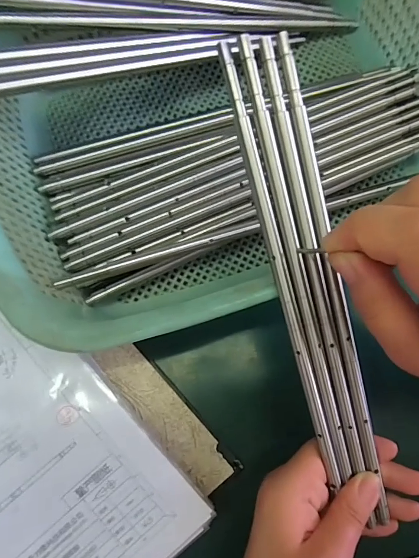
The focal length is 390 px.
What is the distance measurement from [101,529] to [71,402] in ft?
0.234

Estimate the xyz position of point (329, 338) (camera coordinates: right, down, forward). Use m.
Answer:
(0.062, 0.032, 0.188)

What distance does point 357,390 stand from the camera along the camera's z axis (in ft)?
0.628

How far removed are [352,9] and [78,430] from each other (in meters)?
0.339

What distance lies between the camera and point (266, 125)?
0.588 feet

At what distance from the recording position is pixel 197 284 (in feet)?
0.877

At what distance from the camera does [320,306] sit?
0.187 m

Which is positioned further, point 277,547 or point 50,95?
point 50,95

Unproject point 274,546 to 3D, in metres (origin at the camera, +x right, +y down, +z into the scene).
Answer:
(0.032, 0.135, 0.171)

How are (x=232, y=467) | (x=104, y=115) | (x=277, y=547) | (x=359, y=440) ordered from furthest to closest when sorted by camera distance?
(x=104, y=115), (x=232, y=467), (x=359, y=440), (x=277, y=547)

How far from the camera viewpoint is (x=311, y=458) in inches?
7.51

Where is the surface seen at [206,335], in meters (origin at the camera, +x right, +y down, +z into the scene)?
(0.000, 0.044, 0.279)

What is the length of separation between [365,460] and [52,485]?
0.173m

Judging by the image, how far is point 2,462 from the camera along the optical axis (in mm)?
214

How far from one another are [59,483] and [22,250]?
126mm

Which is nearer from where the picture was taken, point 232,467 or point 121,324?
point 121,324

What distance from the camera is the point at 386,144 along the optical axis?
25.6 centimetres

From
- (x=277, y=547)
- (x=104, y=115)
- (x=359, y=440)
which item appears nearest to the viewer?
(x=277, y=547)

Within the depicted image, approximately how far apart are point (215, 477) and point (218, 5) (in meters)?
0.296

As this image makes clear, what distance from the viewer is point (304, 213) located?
0.183 m

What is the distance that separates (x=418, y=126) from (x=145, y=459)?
0.874ft

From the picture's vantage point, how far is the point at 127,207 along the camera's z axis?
258 mm

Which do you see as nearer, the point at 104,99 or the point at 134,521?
the point at 134,521
